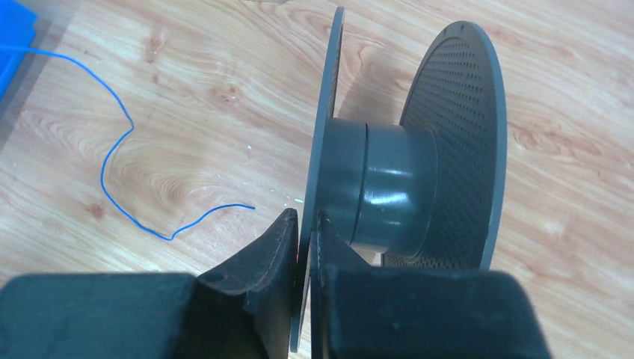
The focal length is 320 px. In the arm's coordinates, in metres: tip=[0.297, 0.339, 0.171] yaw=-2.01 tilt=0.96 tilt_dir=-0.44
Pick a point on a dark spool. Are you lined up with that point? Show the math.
Dark spool: at (389, 187)
Going straight down, the gripper lands at: (310, 210)
Gap right in the picture: about 0.045 m
Gap up in the picture: about 0.013 m
Picture right, in the arm's axes = (cos(yaw), sin(yaw)) = (cos(-2.01), sin(-2.01)) = (-0.425, -0.905)
Picture up, in the arm's axes = (-sin(yaw), cos(yaw)) = (0.905, -0.425)
Move = gap right * picture right + gap up * picture up = 0.045 * (-0.425, -0.905) + 0.013 * (0.905, -0.425) = (-0.007, -0.046) m
New position = tip + move = (0.297, 0.339) + (-0.007, -0.046) = (0.290, 0.293) m
Distance to move = sqrt((-0.007)^2 + (-0.046)^2) = 0.047 m
Lined up (within 0.02 m)? 0.047 >= 0.02, so no
